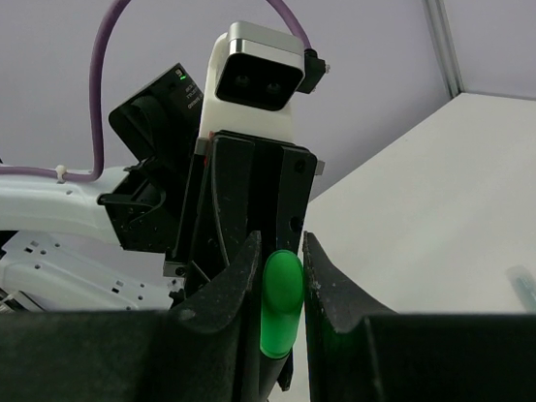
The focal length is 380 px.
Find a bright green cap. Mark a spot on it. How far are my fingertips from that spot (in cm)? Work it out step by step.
Where the fingertips would meet: pixel (283, 244), depth: about 14.9 cm
Bright green cap: pixel (282, 284), depth: about 12.6 cm
Forward = object depth - fingertip depth = 12.6 - 14.9 = -2.3 cm
Right of the fingertips: about 0.0 cm
Down from the fingertips: about 1.0 cm
Distance = sqrt(forward^2 + right^2 + down^2) = sqrt((-2.3)^2 + 0.0^2 + 1.0^2) = 2.5 cm
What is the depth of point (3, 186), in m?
0.345
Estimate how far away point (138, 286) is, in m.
0.458
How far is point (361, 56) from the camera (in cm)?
81.9
